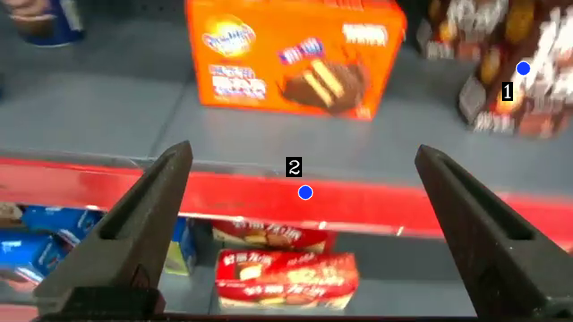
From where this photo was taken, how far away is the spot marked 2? 24.6cm
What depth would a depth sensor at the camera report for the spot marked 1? 26.3cm
